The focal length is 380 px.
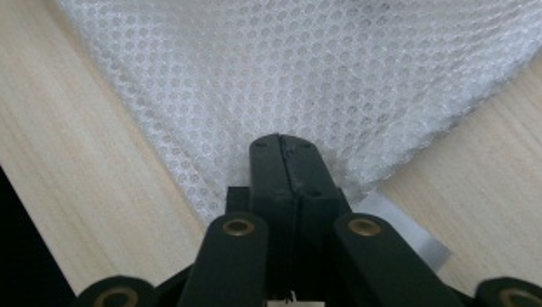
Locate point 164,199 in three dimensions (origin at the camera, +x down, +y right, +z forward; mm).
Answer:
(15, -34, 118)

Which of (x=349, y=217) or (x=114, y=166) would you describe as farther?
(x=114, y=166)

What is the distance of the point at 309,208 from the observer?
7.0 cm

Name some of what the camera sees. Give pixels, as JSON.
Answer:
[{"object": "mesh", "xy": [314, 32]}, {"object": "small white tag", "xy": [410, 238]}]

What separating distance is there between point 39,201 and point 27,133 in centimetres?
2.4

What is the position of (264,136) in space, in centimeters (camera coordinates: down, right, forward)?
(-0.4, -0.2, 9.5)

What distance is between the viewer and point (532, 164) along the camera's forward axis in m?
0.110

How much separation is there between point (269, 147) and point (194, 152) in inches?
0.91

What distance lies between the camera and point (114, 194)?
11.9cm

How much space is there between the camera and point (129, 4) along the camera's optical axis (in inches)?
4.45

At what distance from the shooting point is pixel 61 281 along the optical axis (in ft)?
0.407

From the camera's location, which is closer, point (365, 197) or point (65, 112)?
point (365, 197)

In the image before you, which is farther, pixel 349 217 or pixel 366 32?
pixel 366 32

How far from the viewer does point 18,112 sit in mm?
125

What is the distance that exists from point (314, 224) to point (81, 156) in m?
0.088

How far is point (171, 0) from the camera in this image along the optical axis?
0.348 ft

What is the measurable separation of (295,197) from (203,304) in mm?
29

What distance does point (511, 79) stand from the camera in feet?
0.367
